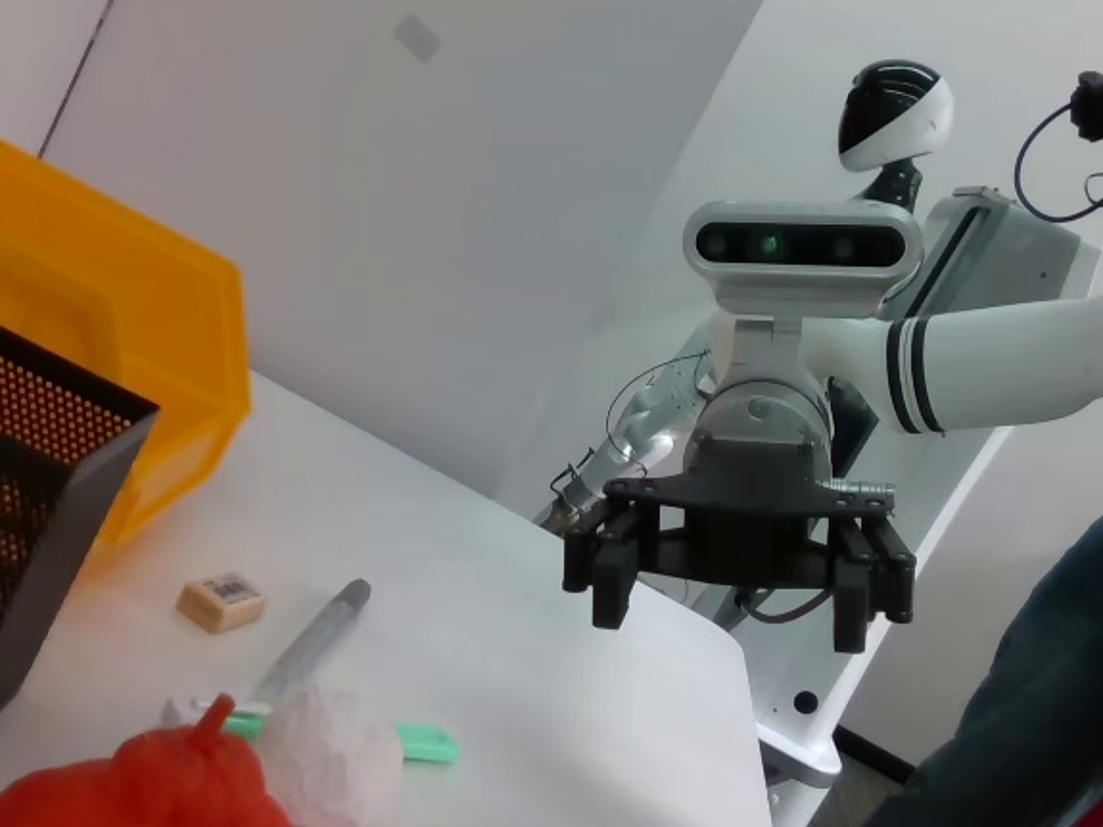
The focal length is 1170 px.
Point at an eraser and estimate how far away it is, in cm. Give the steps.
Position in the image: (223, 603)
Endpoints: (180, 613), (260, 593)
Apparent span = √((260 − 180)² + (613 − 593)²) = 82 px
Real span ≈ 3.3 cm
Depth = focal length × real span / apparent span = 1170 × 3.3 / 82 = 47.1 cm
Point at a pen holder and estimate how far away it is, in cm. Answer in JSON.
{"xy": [73, 430], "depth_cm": 37.3}
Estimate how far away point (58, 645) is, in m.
0.42
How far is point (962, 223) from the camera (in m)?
2.07
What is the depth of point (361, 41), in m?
0.82
